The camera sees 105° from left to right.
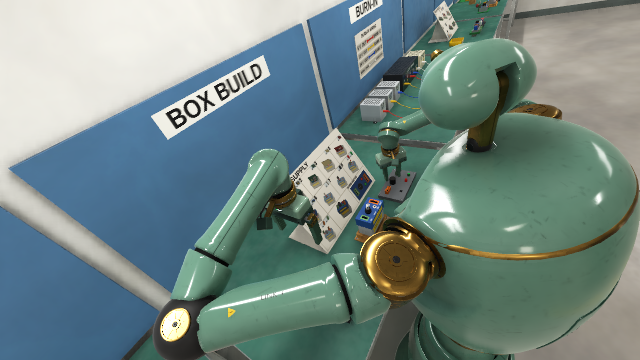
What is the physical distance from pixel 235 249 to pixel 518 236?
0.404m

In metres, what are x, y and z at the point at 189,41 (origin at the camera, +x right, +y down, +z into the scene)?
(-0.411, -0.436, 0.784)

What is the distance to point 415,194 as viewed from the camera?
0.399 meters

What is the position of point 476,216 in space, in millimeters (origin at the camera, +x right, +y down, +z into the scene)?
(209, 49, 333)

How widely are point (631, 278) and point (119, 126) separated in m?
2.400

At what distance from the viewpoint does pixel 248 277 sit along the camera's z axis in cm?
91.4

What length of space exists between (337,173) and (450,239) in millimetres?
680

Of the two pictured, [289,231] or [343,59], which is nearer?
[289,231]

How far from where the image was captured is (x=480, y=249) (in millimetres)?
328

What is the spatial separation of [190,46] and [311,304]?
84.2 cm

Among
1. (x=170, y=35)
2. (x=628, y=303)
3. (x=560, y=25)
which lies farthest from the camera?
(x=560, y=25)

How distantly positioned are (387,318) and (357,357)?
3.109 feet

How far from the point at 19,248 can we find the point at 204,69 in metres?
0.660

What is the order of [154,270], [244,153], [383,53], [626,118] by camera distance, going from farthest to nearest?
[626,118] > [383,53] > [244,153] > [154,270]

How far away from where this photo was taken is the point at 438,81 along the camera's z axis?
1.173 feet

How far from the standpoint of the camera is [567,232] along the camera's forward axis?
297 mm

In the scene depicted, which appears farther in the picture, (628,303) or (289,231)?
(628,303)

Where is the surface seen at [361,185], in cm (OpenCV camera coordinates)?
(17.9, 2.4, 107.7)

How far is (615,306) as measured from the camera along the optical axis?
126.4 cm

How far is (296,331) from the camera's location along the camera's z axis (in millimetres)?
734

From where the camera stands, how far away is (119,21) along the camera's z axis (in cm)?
63.8

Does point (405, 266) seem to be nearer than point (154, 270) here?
Yes

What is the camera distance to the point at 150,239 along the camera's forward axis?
2.564 feet
